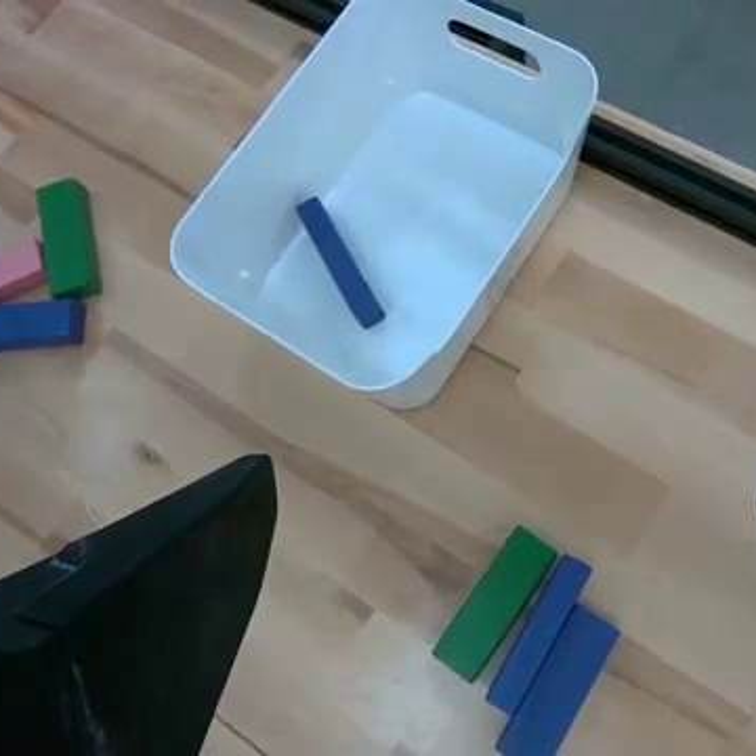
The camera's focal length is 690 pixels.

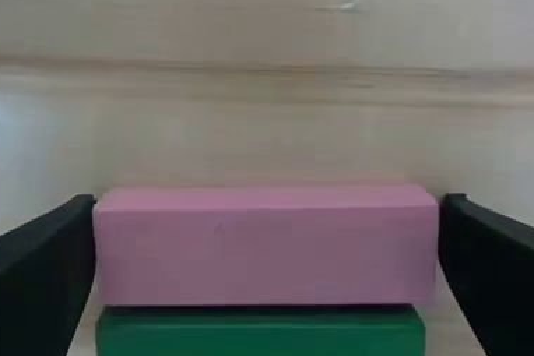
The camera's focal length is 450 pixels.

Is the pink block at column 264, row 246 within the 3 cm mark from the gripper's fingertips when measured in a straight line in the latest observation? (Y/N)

Y.

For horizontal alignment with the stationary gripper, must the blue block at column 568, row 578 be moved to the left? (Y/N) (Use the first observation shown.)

Y.

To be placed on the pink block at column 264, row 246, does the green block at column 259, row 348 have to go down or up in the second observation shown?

Up.

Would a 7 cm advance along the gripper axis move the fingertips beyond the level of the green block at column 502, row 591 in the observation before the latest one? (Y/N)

N.

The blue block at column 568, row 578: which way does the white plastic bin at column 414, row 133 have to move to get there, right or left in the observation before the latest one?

Right.

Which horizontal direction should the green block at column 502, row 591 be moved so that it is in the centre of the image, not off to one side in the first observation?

Left.

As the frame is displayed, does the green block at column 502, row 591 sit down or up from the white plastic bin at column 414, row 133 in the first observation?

Down.

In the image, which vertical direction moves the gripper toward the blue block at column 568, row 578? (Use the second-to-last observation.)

Down.

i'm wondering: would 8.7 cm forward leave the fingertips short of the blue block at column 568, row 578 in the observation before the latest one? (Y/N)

Y.

